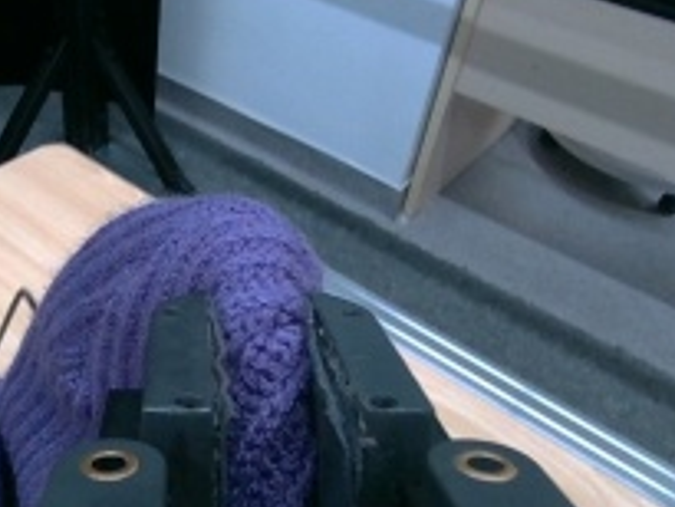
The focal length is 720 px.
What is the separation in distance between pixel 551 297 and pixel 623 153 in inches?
12.57

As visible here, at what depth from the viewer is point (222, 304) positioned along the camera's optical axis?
0.367 ft

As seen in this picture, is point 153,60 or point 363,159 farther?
point 363,159

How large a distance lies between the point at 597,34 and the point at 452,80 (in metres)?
0.264

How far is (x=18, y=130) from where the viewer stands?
148.9 centimetres

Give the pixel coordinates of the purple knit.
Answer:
[225, 307]

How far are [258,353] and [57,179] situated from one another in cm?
62.6

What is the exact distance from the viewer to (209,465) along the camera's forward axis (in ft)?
0.246

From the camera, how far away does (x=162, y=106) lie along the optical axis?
190.1cm

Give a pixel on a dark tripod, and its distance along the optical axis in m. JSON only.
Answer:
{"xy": [87, 60], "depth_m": 1.518}

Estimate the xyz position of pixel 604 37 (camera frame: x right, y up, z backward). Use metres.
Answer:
(0.435, 0.358, -1.336)

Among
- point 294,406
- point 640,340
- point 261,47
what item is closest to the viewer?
point 294,406

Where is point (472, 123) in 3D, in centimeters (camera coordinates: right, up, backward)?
(29.3, 29.1, -173.5)

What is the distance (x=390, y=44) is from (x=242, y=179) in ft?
1.504

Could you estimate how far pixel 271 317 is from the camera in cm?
10.6

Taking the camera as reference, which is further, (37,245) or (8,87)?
(8,87)

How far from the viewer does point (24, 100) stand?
148.9 cm

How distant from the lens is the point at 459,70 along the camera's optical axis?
1483 mm

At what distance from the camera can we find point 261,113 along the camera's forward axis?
176.0cm
